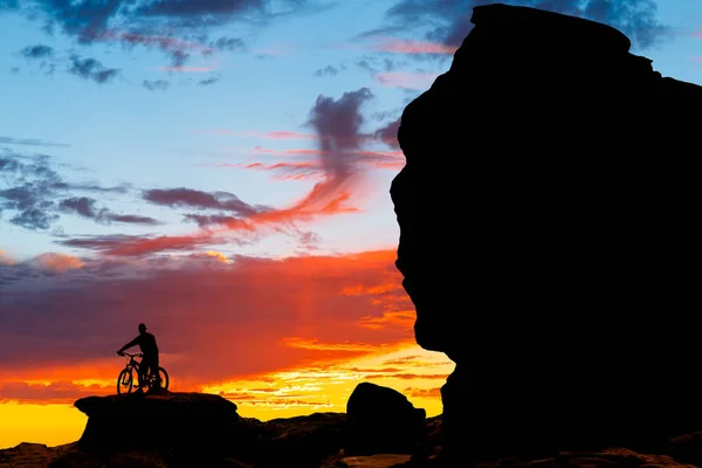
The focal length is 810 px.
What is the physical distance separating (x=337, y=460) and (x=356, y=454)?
1.84 metres

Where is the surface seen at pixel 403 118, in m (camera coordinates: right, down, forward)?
(2.13, -4.72, 33.12)

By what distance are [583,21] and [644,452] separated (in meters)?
15.3

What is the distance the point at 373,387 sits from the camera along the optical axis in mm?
36406

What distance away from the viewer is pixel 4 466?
1435 inches

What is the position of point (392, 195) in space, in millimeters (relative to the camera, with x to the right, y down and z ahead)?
(1742, -1595, 33906)

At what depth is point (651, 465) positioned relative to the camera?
18250mm

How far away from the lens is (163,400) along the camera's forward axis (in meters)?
37.2

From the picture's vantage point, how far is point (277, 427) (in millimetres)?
41125

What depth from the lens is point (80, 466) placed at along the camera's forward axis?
111 ft

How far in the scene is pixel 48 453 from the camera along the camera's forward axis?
38.6m

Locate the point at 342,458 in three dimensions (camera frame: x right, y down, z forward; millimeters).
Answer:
(-366, 9347, 33719)

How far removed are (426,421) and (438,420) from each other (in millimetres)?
967

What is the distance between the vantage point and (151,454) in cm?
3631

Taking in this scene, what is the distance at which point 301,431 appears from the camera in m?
38.1
